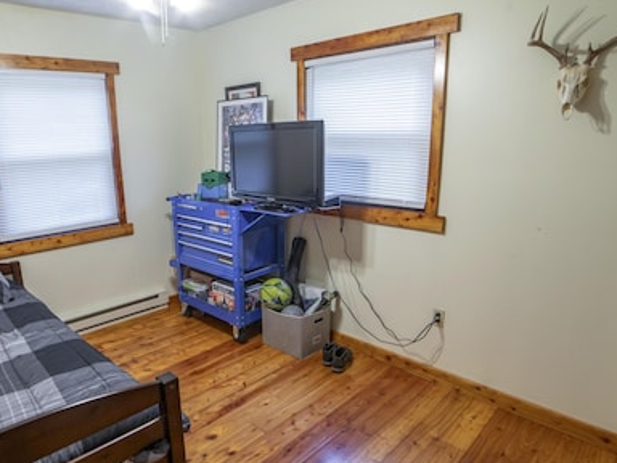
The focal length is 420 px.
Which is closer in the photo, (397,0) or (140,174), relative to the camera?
(397,0)

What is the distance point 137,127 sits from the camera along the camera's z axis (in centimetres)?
327

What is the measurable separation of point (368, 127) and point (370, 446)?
71.8 inches

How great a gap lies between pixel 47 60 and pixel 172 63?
3.34 ft

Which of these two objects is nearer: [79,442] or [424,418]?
[79,442]

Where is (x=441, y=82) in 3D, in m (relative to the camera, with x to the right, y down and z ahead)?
(0.67, -0.78, 2.43)

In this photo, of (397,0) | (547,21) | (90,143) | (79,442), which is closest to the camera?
(79,442)

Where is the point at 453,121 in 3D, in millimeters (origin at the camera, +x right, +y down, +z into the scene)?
(743, -578, 2441)

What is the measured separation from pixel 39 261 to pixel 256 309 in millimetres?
1607

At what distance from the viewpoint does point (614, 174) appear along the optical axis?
2.07m

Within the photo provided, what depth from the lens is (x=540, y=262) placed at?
2294 millimetres

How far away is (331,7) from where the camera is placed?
276cm

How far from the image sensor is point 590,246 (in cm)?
217

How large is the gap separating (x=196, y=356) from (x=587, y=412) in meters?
2.19

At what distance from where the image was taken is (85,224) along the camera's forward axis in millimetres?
3042

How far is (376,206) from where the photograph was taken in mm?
2807

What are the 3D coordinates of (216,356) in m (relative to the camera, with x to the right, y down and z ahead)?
(-0.65, 0.87, 2.84)

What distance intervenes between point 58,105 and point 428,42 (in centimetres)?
242

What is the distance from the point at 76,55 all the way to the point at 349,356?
2807mm

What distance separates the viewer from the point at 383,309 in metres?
2.87

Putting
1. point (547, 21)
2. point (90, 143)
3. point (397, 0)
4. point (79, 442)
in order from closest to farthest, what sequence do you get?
point (79, 442)
point (547, 21)
point (397, 0)
point (90, 143)

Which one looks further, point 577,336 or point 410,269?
point 410,269

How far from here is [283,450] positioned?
6.57 ft
